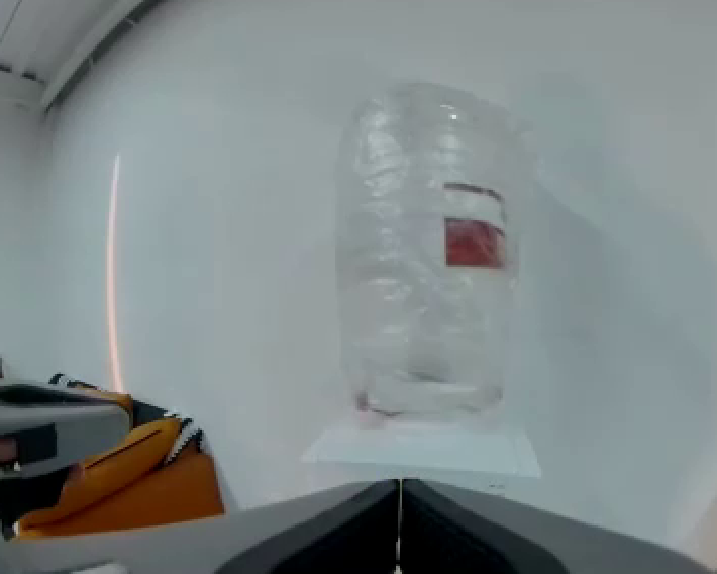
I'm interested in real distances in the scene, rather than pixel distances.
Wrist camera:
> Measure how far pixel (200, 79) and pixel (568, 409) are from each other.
Estimated: 62.4 inches.
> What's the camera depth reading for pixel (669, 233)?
Around 17.6 inches.
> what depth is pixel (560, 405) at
About 20.8 inches from the camera.
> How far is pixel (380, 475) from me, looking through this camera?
13.4 inches or so.
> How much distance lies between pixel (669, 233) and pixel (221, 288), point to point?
roughly 45.4 inches
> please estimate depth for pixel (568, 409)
About 20.5 inches.
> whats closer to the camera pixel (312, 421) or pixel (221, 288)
Closer: pixel (312, 421)
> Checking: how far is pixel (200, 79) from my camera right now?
Estimated at 41.2 inches.
